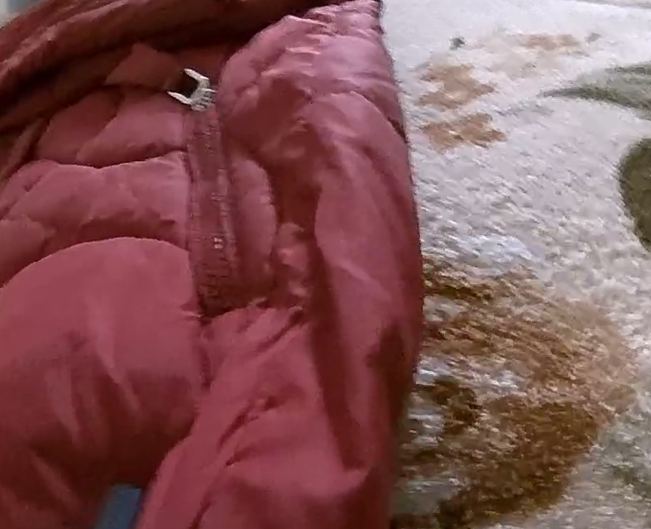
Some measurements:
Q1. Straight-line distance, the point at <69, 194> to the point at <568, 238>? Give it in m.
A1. 0.191 m

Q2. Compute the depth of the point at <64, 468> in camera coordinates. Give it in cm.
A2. 10.5 cm

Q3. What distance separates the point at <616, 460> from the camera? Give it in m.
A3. 0.101 m

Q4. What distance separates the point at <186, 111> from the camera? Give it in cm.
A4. 23.6 cm

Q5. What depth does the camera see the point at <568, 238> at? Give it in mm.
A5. 145 mm

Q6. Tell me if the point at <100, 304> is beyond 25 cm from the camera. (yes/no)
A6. No

